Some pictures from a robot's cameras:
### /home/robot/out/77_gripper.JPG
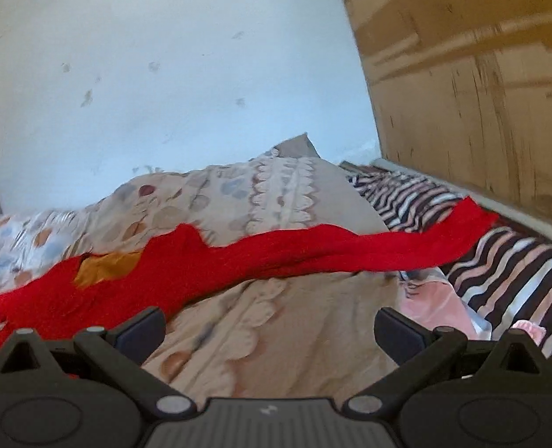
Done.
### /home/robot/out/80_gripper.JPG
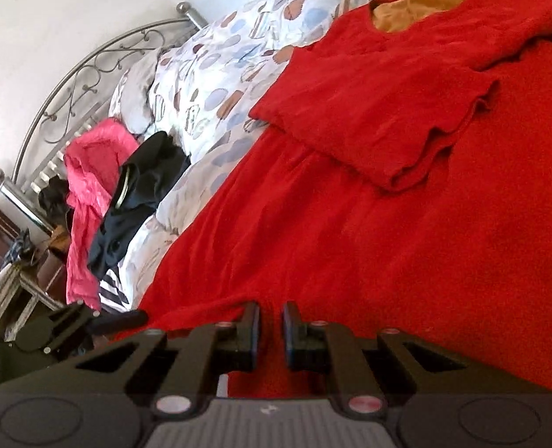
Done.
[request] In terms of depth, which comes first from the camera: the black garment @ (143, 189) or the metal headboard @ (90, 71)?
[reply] black garment
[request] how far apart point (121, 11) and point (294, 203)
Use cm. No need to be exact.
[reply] 196
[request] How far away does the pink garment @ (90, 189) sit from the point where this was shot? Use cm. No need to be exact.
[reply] 89
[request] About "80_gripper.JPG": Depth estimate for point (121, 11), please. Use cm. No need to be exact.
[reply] 145
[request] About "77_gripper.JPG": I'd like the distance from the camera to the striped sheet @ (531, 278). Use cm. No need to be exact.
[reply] 24
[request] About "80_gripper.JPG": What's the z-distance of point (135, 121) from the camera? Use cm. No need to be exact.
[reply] 93
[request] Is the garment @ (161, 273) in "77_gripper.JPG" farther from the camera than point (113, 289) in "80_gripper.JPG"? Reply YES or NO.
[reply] NO
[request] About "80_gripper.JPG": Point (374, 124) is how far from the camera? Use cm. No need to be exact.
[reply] 19
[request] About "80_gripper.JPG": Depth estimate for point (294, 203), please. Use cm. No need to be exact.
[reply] 23
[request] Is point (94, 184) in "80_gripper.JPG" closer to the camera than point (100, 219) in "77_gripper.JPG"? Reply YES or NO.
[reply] NO
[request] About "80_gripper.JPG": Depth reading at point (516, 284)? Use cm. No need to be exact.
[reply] 8
